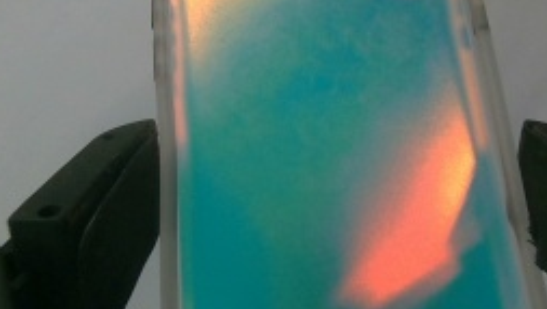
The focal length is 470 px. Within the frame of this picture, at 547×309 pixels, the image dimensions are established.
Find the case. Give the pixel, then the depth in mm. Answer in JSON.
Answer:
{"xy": [331, 184], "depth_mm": 88}

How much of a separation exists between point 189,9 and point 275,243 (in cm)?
4.9

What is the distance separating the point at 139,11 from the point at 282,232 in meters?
0.226

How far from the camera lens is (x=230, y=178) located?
8.8 centimetres

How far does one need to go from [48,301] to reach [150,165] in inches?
1.11

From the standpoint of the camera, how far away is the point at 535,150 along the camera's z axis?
8.4 cm

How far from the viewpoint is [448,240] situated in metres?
0.085

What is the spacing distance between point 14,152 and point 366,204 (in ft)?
0.670

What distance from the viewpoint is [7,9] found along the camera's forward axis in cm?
30.3

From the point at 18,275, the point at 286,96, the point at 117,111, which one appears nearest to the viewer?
the point at 18,275

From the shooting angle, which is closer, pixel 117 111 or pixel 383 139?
pixel 383 139

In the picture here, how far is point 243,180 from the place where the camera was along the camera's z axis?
0.290ft

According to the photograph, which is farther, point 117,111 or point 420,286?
point 117,111

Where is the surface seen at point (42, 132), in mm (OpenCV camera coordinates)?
(-114, -11, 236)

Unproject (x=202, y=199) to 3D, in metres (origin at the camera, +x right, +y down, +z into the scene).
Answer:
(-0.013, 0.008, 0.088)

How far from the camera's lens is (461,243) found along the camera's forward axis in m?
0.085

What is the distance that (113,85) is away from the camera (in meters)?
0.244

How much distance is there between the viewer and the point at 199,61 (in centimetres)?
9.2
